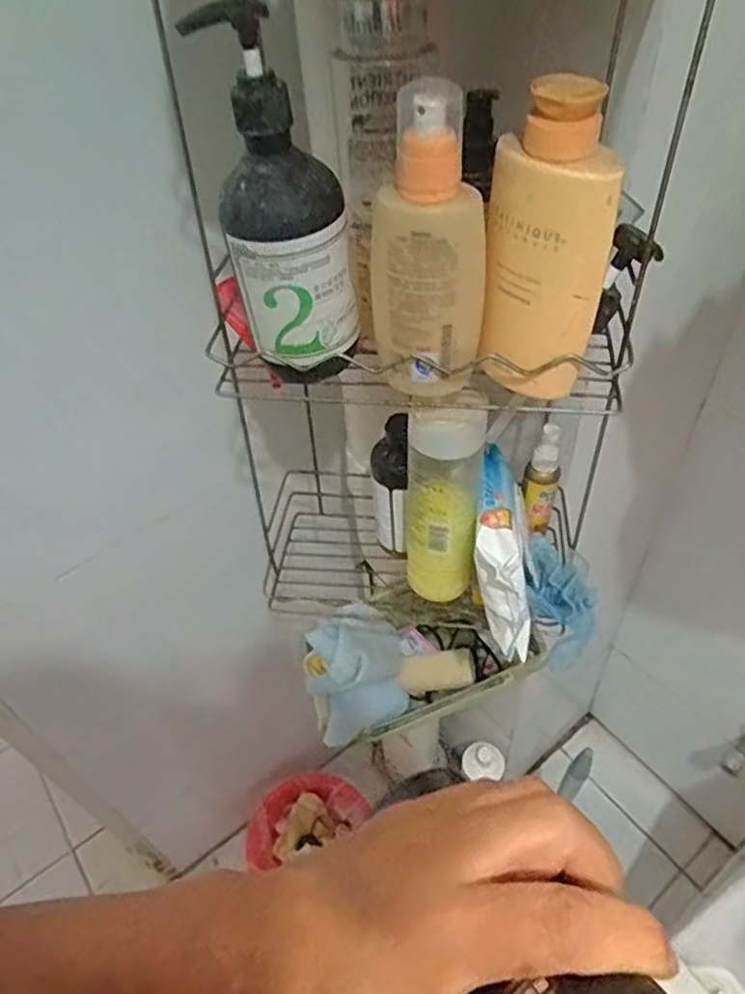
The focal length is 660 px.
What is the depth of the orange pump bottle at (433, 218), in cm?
38.1
